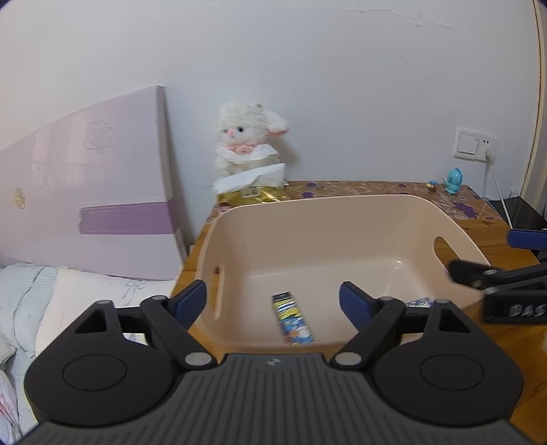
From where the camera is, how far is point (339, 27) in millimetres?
445

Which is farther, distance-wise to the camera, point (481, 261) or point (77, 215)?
point (77, 215)

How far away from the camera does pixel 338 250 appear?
368 mm

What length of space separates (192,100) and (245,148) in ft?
0.694

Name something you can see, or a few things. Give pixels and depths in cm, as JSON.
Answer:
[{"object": "pale pink plastic bin", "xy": [308, 219], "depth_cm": 34.0}, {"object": "white plush sheep", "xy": [248, 137], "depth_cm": 50.3}, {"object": "lilac headboard", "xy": [85, 191], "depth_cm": 60.7}, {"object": "long blue-and-yellow packet", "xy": [292, 318], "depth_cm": 28.7}, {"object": "gold tissue pack", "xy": [253, 191], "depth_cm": 47.1}]

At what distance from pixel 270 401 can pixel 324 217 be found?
30.6cm

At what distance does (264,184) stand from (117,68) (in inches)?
20.93

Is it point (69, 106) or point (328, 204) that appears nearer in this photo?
point (328, 204)

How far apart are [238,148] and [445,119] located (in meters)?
0.553

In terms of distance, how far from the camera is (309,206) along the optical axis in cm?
33.1

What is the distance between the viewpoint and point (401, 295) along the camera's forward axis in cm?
31.8

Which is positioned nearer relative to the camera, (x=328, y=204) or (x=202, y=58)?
(x=328, y=204)

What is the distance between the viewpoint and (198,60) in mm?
503

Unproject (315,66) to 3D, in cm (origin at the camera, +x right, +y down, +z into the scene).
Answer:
(9.3, -36.1, 50.6)

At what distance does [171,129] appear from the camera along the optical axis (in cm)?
60.1

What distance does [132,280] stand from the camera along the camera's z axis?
2.344ft

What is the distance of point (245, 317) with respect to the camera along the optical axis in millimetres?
310

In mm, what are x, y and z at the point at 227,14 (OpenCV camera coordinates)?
(-108, -485, 438)
